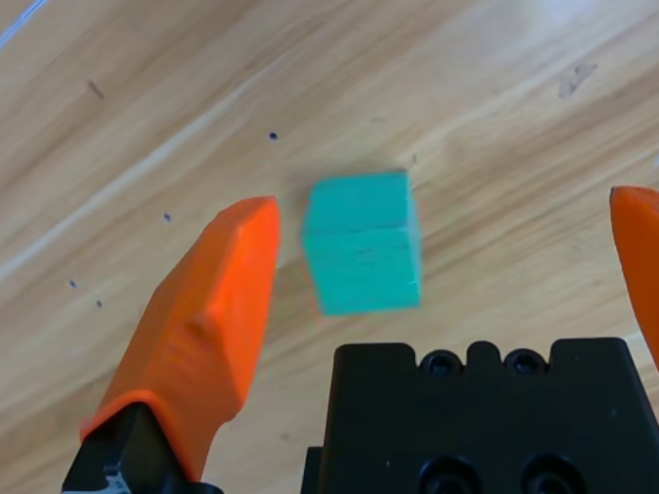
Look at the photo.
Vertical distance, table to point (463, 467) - 7 inches
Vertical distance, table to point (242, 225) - 4 inches
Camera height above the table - 8 inches
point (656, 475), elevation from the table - 7 inches
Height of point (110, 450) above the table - 6 inches
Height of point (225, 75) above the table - 0 inches
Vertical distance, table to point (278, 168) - 0 inches
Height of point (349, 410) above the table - 6 inches
